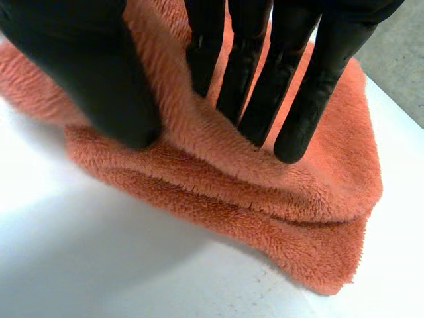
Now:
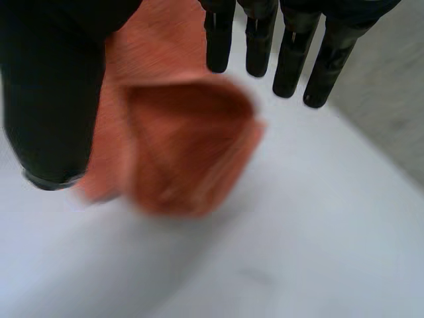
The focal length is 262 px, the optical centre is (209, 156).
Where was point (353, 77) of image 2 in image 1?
[396, 33]
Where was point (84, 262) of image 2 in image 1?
[47, 141]
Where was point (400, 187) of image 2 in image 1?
out of view
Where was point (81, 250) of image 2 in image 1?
[45, 127]
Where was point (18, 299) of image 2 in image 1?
out of view
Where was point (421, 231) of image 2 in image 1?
out of view
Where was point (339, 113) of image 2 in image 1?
[373, 77]
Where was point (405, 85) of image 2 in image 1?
out of view
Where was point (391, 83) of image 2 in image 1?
out of view
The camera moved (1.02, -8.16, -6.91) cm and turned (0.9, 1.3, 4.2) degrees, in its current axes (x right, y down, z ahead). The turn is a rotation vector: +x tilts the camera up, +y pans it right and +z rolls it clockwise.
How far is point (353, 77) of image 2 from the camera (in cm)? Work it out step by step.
Same point in image 1: (396, 33)
Lens distortion: small
Without the rotation = (396, 33) rotated by (-0.9, -1.3, -4.2) degrees = (377, 27)
Shift in y = 27 − 77 = -50 px
Pixels from centre = 27 − 156 = -129 px
Depth = (focal length × move down − pixels from centre × move ahead) ÷ shift = (262 × (-8.16) − (-129) × (-6.91)) ÷ (-50) = (-2137.92 − 891.39) ÷ (-50) = -3029.31 ÷ (-50) = 60.6 cm
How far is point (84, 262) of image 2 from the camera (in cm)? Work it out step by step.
Same point in image 1: (47, 141)
Lens distortion: small
Without the rotation = (47, 141) rotated by (-0.9, -1.3, -4.2) degrees = (38, 157)
Shift in y = 157 − 262 = -105 px
Pixels from centre = 157 − 156 = 1 px
Depth = (focal length × move down − pixels from centre × move ahead) ÷ shift = (262 × (-8.16) − 1 × (-6.91)) ÷ (-105) = (-2137.92 − (-6.91)) ÷ (-105) = -2131.01 ÷ (-105) = 20.3 cm
